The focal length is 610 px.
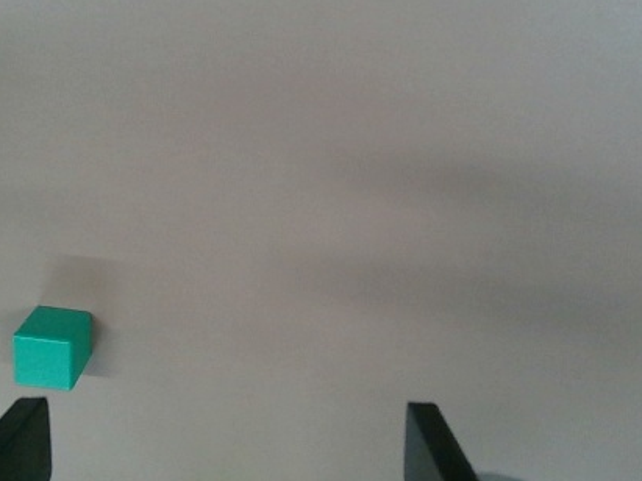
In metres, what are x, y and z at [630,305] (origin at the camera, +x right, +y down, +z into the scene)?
(0.264, 0.055, 0.542)

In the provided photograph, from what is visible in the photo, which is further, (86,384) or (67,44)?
(86,384)

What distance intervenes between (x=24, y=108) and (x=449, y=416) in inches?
18.03

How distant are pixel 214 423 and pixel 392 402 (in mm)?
167

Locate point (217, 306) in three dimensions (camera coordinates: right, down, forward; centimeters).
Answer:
(-9.0, 5.7, 52.7)

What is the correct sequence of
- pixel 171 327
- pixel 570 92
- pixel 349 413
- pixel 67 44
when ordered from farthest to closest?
pixel 349 413, pixel 171 327, pixel 570 92, pixel 67 44

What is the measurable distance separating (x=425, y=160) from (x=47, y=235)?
1.047 ft

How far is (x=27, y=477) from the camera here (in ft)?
0.45

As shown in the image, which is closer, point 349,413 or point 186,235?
point 186,235

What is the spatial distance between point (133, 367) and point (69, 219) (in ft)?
0.49

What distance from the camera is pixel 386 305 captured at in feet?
1.75

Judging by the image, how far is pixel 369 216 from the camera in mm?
501

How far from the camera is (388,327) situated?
0.54 meters

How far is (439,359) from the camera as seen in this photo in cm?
55.7

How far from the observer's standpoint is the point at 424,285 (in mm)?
527

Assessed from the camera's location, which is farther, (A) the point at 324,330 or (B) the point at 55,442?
(B) the point at 55,442

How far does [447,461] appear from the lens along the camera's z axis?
0.410ft

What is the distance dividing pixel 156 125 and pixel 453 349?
320 millimetres

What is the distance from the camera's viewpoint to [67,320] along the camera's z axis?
50.6 cm

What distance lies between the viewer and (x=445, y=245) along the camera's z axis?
1.686ft

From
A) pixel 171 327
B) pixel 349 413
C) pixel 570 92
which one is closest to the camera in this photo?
pixel 570 92

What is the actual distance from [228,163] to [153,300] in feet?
0.47

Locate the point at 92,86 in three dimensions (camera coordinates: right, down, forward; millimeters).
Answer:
(-177, -119, 449)
